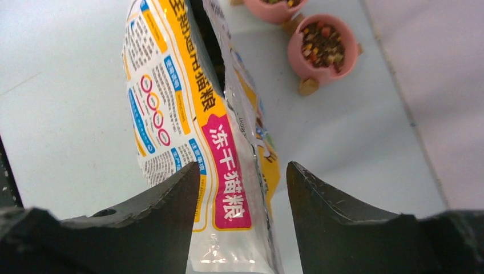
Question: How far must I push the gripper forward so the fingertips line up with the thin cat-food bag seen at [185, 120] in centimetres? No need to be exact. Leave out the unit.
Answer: 6

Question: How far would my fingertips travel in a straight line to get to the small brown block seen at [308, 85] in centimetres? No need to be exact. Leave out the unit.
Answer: 33

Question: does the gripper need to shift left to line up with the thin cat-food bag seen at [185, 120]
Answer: Yep

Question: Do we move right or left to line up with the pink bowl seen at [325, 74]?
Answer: right

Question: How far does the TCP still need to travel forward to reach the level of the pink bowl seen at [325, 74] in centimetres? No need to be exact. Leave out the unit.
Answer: 27

